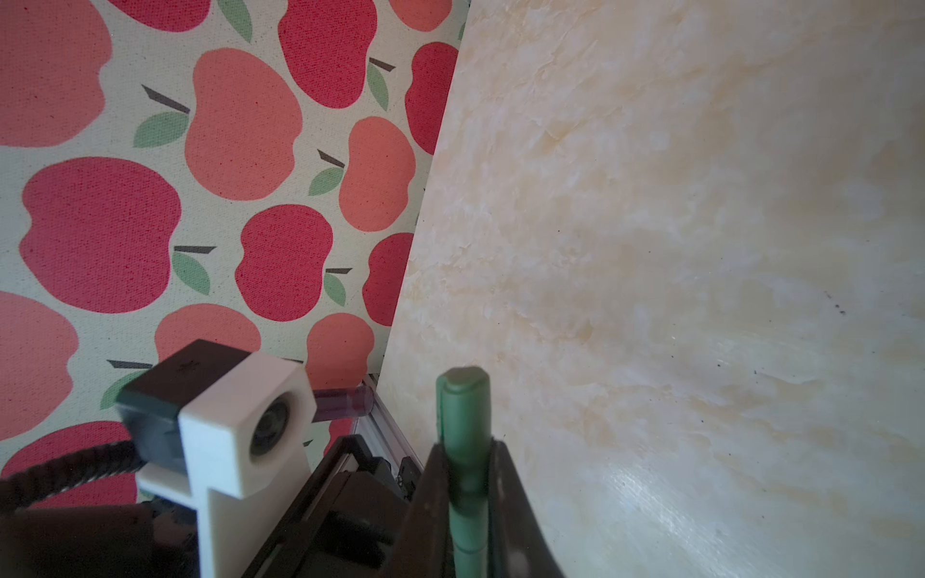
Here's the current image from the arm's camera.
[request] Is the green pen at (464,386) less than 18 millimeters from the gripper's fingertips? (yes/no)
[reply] No.
